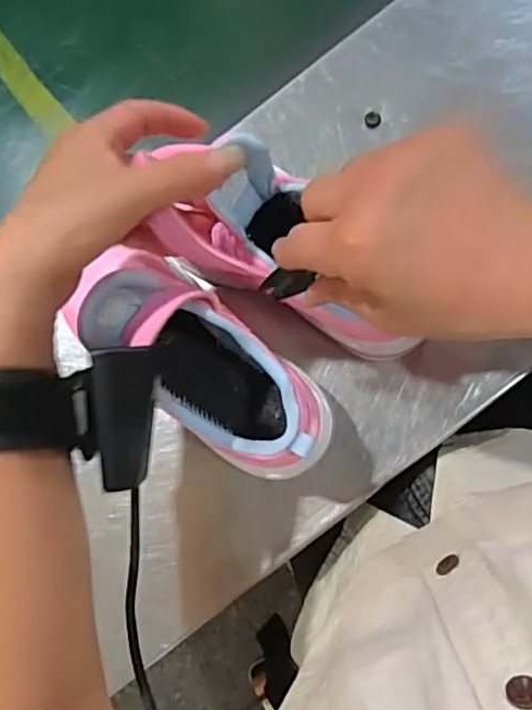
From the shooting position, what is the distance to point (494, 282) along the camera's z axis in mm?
238

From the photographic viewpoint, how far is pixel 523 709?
19.9 centimetres

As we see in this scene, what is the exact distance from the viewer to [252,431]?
0.41 m

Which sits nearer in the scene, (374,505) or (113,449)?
(113,449)

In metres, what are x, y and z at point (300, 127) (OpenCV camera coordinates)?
(0.026, -0.158, 0.458)

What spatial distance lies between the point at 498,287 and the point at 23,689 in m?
0.24

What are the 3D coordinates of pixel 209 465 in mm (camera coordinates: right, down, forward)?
(-38, 79, 435)

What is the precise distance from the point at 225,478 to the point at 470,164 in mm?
271

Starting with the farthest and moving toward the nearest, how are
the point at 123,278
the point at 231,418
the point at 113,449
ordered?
1. the point at 231,418
2. the point at 123,278
3. the point at 113,449

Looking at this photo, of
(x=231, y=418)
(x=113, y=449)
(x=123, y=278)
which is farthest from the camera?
(x=231, y=418)

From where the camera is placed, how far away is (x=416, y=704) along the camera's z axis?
8.66 inches

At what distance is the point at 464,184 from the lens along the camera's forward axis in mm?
241

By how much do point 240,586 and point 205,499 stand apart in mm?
65

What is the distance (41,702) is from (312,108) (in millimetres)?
396

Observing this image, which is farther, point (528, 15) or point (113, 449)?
point (528, 15)

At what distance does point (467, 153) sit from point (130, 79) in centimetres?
34.3

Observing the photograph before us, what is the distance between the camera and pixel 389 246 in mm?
240

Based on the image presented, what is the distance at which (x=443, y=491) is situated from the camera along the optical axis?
409 mm

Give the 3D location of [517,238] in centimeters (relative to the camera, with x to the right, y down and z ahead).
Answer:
(9.6, -4.3, 23.6)

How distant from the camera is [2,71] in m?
0.51

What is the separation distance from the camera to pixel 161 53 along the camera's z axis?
1.685 ft

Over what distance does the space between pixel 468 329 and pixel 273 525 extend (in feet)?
0.77
